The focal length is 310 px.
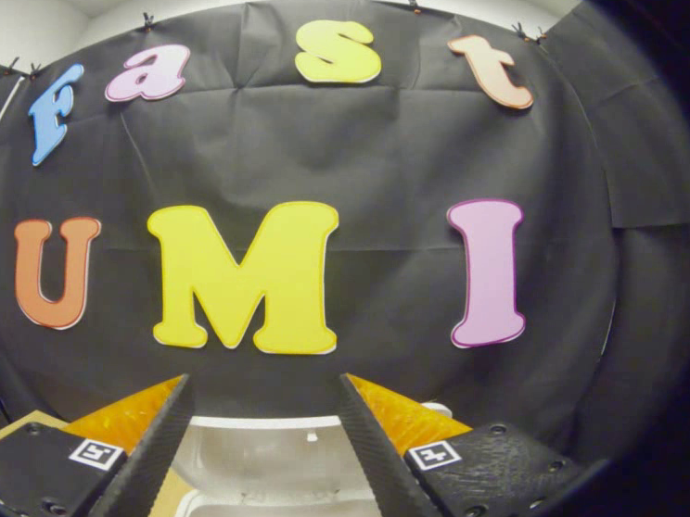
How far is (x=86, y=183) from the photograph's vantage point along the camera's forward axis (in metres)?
0.438

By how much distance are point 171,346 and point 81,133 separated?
61.5 cm

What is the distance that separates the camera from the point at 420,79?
0.531 m

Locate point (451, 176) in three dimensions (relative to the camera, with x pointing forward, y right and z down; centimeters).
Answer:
(52.4, 21.1, -17.2)

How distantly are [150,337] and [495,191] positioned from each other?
0.745 metres

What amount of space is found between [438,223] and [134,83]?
2.522 feet

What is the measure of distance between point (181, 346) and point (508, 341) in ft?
2.140

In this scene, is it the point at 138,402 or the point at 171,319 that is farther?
the point at 171,319

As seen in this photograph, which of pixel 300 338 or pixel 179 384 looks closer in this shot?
pixel 179 384

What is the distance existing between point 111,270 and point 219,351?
0.287m

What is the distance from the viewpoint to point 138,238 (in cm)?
45.9

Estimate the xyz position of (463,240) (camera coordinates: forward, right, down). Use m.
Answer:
(0.514, 0.220, -0.036)

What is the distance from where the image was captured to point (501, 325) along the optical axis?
20.21 inches

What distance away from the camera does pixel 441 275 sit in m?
0.513

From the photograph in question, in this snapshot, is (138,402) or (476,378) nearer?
(138,402)

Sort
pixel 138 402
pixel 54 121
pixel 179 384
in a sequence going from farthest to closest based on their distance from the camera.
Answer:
pixel 54 121 > pixel 179 384 > pixel 138 402

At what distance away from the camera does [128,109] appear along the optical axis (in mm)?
454

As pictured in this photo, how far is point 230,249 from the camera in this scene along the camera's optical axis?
0.483 metres

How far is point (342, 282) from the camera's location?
1.660ft

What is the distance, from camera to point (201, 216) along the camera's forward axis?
475 millimetres

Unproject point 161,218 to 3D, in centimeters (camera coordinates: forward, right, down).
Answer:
(46.4, -33.2, -8.6)

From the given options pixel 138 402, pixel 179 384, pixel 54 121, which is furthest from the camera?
pixel 54 121

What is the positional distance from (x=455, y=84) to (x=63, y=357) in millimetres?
1148
